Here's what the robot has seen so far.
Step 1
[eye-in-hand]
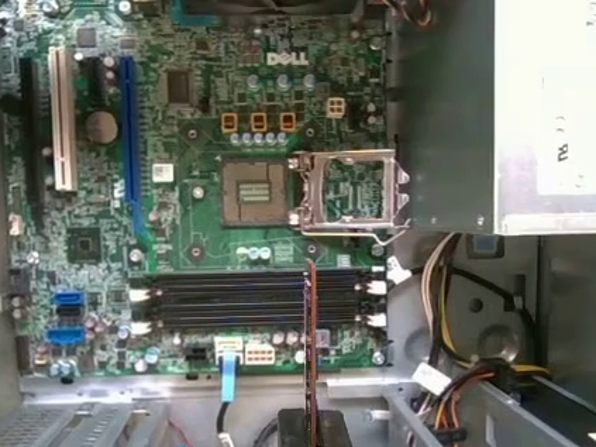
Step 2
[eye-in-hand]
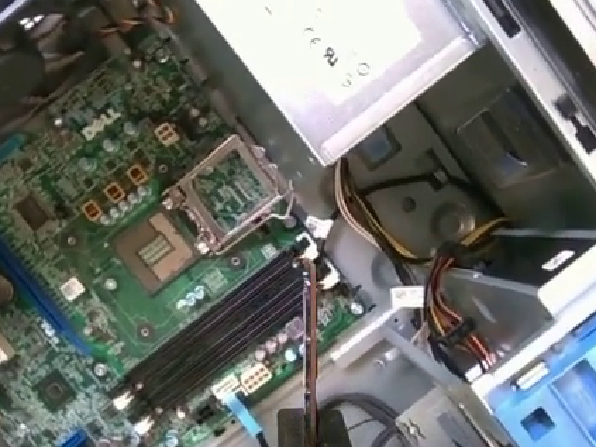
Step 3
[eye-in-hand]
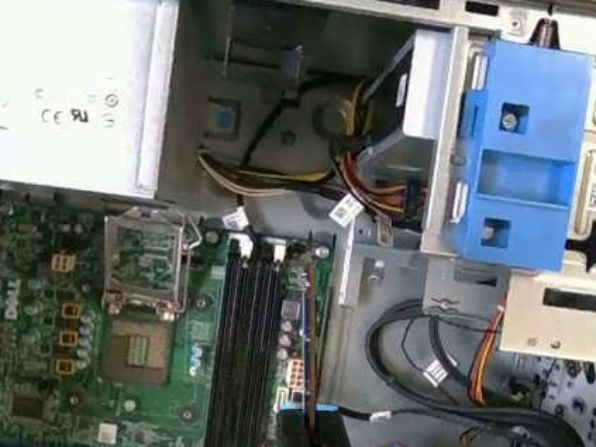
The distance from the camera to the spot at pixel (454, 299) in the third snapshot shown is 32.6 centimeters.
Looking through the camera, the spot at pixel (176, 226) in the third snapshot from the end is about 35.8 centimeters away.
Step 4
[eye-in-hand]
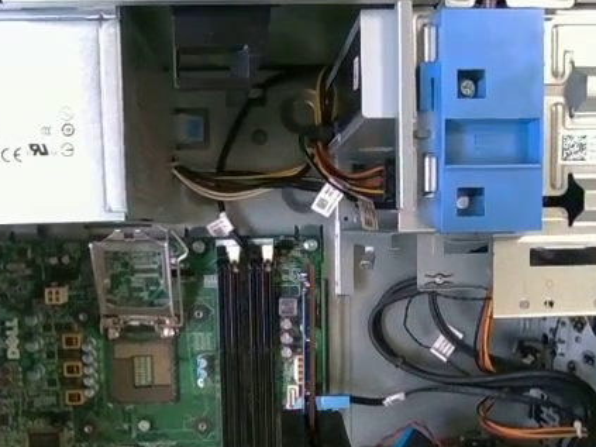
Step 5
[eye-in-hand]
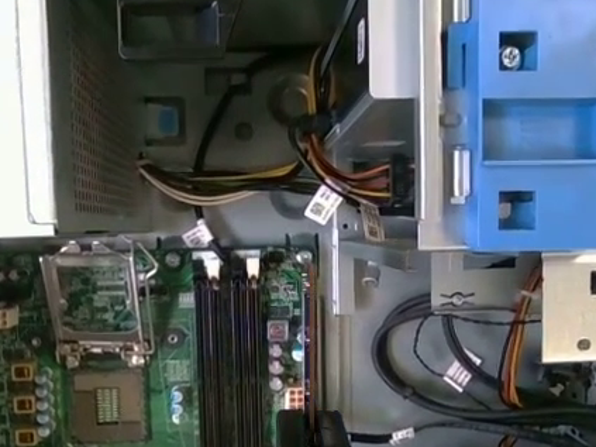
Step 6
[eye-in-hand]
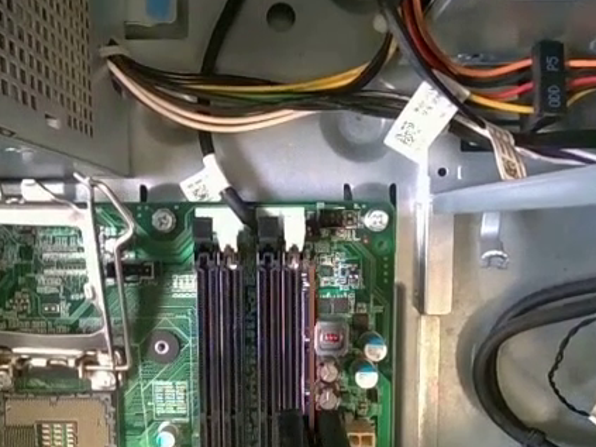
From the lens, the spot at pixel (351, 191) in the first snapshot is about 36.6 centimeters away.
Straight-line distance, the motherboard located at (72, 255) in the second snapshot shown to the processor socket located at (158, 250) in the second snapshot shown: 5.5 centimeters.
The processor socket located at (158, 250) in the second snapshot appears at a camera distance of 35.5 centimeters.
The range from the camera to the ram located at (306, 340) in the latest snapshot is 18.4 centimeters.
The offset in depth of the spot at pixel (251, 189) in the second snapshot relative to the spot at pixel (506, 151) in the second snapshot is 13.0 centimeters.
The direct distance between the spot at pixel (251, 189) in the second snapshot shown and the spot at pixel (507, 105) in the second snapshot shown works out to 17.6 centimeters.
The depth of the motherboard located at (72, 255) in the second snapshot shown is 35.1 centimeters.
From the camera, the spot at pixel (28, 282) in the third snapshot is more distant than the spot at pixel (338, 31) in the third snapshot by 8.6 centimeters.
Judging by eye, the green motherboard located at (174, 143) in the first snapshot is 35.8 centimeters from the camera.
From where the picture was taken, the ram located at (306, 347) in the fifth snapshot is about 30.0 centimeters away.
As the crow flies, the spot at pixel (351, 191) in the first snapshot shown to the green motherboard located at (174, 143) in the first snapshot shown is 11.8 centimeters.
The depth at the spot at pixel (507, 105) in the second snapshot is 22.7 centimeters.
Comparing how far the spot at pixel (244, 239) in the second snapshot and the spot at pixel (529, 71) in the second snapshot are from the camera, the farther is the spot at pixel (244, 239) in the second snapshot.
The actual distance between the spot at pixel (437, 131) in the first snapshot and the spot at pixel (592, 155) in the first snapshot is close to 8.2 centimeters.
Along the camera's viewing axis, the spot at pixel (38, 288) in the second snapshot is 34.6 centimeters out.
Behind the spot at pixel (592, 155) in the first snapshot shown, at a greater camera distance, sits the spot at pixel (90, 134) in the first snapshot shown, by 11.5 centimeters.
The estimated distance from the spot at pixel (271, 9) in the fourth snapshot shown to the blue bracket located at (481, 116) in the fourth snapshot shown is 8.8 centimeters.
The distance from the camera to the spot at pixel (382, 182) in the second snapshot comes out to 37.4 centimeters.
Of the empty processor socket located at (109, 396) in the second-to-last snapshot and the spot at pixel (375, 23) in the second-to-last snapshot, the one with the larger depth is the empty processor socket located at (109, 396) in the second-to-last snapshot.
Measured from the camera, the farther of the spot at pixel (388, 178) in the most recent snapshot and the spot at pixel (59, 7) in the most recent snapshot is the spot at pixel (388, 178) in the most recent snapshot.
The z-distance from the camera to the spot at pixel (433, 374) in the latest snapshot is 20.6 centimeters.
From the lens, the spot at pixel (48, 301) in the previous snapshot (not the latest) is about 27.9 centimeters away.
